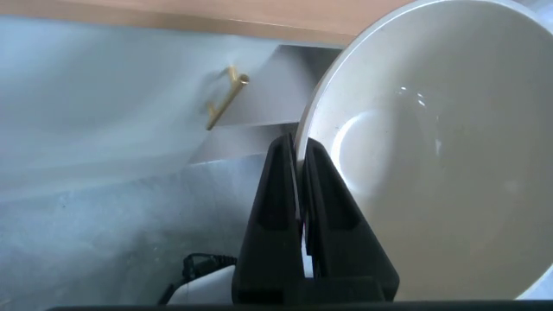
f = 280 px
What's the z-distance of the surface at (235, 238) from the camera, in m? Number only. 0.945
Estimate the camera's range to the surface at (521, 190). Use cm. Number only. 14.3
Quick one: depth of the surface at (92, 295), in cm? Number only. 73.5
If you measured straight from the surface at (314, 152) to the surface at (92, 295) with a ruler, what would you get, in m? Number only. 0.887
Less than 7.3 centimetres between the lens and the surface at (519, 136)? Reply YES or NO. NO
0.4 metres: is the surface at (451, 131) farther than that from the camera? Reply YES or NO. NO
